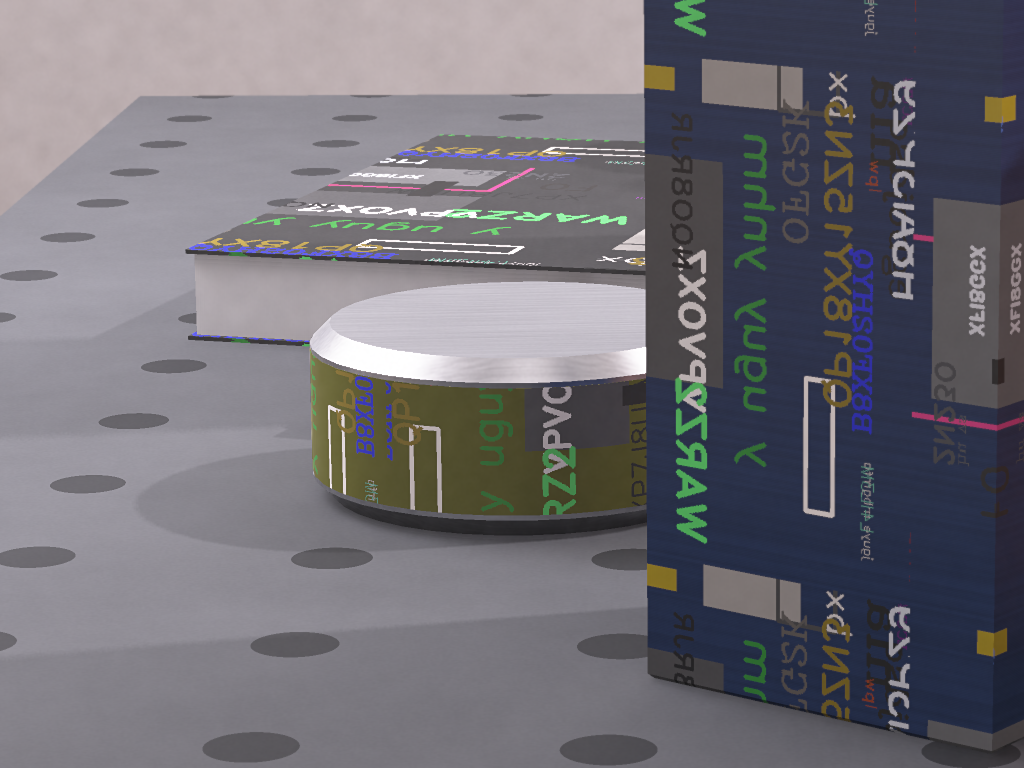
Query: distance from the point at (165,11) to the can at (485,408)? Use a full sentence.
Result: Measured point to point, the point at (165,11) and the can at (485,408) are 378.0 centimetres apart.
Query: Tell me how far into the scene the point at (918,475) sits, measured from the camera. Use a full sentence.
Result: Measured from the camera, the point at (918,475) is 57.2 centimetres away.
Query: Tell me the distance from the viewpoint to the can at (485,408). Use a full sentence.
Result: The can at (485,408) is at a depth of 69.8 centimetres.
